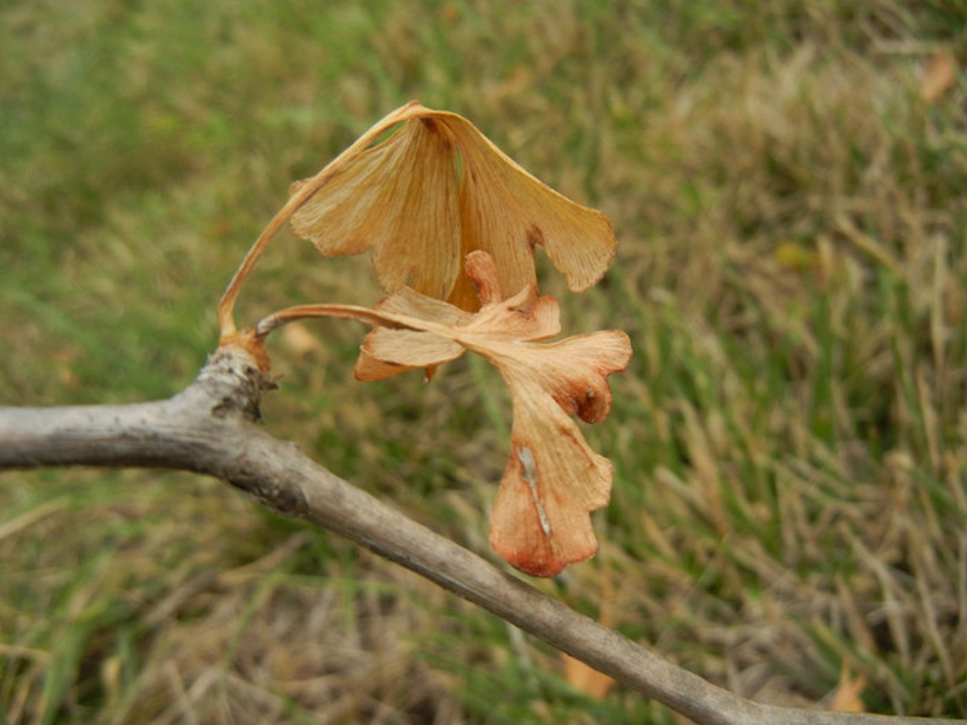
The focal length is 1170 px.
**Question:** Please determine how far apart the yellow leaf fragment at pixel (446, 210) and the dried ginkgo leaf at pixel (536, 395) are. (Unit: cm)
**Answer:** 3.4 cm

**Question:** Is the yellow leaf fragment at pixel (446, 210) in excess of 8 cm from the lens? (Y/N)
**Answer:** Y

**Question:** If I'm looking through this camera, how far away is the dried ginkgo leaf at pixel (536, 395)? (Unit: cm)
**Answer:** 15.0 cm

**Question:** Find the distance between point (444, 188) and the camera. (Unit: cm)
**Answer:** 16.8 cm

